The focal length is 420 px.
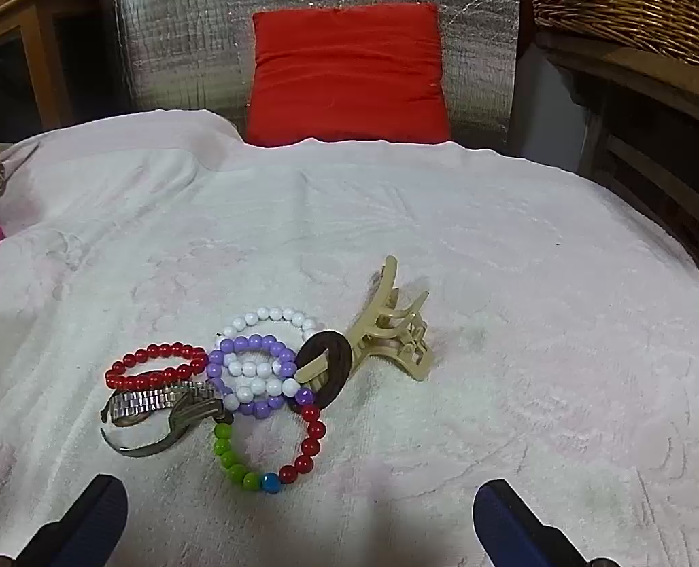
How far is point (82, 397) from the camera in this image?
22.5 centimetres

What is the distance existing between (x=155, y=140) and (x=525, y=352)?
1.919 ft

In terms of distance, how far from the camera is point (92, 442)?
197 mm

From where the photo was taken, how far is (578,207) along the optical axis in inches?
19.17

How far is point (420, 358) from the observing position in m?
0.251

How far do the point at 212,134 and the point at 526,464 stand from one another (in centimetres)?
63.3

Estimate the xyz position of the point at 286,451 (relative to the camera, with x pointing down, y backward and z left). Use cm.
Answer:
(8.6, -19.9, 3.1)

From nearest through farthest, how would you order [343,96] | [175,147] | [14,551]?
[14,551] → [175,147] → [343,96]

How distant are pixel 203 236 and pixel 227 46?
2.469 feet

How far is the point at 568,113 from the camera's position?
3.043 ft

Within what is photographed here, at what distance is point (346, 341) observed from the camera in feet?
0.721

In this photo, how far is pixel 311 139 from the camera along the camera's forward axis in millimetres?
706

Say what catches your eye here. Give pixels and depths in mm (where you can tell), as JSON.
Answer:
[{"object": "red cushion", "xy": [349, 72], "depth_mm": 761}, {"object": "dark brown ring", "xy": [325, 368]}, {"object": "metal watch", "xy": [161, 400], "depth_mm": 218}, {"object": "red bead bracelet", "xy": [154, 367]}, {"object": "purple bead bracelet", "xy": [253, 373]}]

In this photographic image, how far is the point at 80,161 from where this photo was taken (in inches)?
21.73

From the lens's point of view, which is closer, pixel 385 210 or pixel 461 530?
pixel 461 530

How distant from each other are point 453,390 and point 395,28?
2.683 ft

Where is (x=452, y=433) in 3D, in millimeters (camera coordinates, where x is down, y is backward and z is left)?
(79, -212, -58)

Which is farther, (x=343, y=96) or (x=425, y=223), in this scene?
(x=343, y=96)
